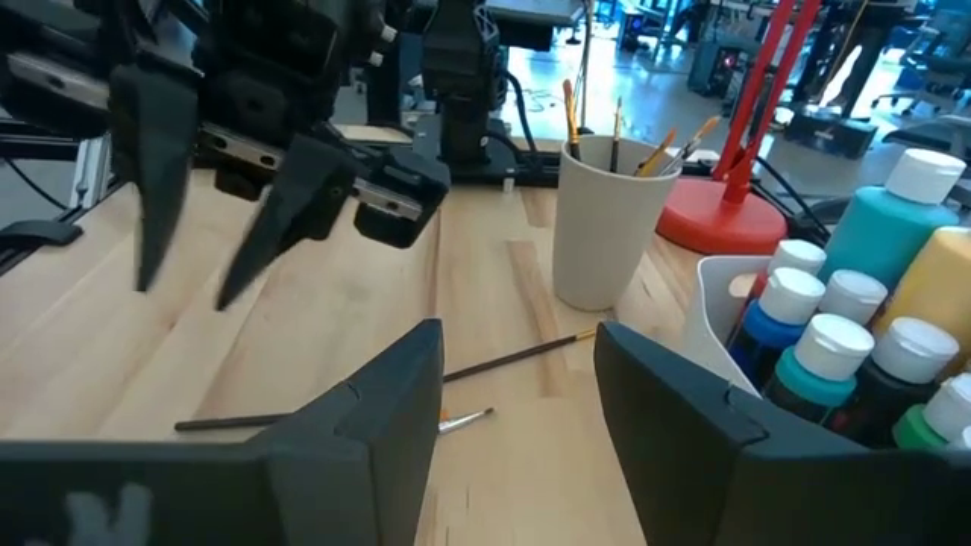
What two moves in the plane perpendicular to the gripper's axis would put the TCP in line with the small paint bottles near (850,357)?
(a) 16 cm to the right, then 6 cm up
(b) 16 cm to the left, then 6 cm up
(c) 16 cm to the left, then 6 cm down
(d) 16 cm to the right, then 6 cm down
d
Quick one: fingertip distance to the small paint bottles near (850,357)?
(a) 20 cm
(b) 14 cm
a
